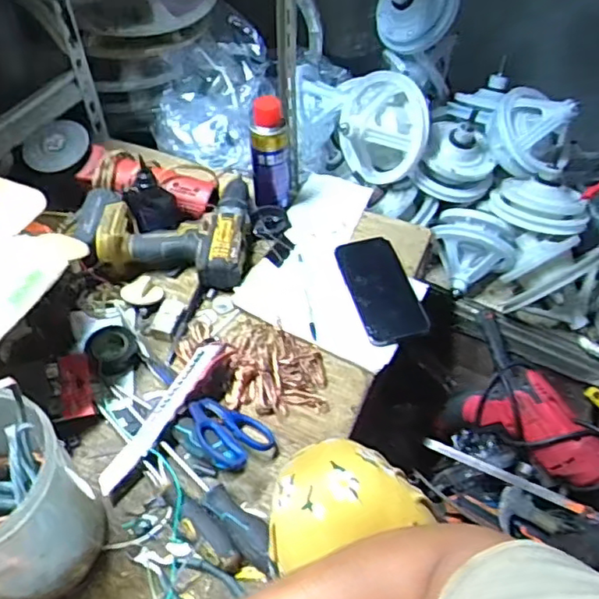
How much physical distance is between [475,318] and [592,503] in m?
0.30

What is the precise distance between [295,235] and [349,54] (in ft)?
2.22

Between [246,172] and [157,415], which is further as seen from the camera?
[246,172]

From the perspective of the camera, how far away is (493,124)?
90.4 centimetres

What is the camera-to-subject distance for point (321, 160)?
104.6 centimetres

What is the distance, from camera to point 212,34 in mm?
1133

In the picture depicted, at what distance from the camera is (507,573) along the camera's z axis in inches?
12.44

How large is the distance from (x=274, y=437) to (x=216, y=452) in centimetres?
8.5

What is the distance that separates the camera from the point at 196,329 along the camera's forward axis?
0.74 m

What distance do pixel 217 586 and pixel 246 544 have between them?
0.05m

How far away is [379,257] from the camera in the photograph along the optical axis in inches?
31.56

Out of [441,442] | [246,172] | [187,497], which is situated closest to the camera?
[187,497]

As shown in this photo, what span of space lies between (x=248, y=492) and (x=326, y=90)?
758mm

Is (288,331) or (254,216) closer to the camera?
(288,331)

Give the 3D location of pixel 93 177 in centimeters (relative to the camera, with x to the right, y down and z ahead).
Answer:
(-29.0, -17.2, 84.6)

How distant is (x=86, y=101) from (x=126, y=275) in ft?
1.25

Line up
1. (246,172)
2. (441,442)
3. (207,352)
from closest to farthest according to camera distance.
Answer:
(207,352) → (441,442) → (246,172)

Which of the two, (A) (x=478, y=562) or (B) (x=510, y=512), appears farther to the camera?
(B) (x=510, y=512)

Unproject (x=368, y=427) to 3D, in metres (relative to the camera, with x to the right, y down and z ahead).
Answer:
(0.101, 0.187, 0.880)

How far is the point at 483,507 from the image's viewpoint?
80.2 cm

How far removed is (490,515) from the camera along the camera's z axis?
0.80 metres

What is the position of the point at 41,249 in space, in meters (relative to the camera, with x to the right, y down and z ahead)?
(-0.259, -0.050, 0.604)

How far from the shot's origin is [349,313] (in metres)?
0.75
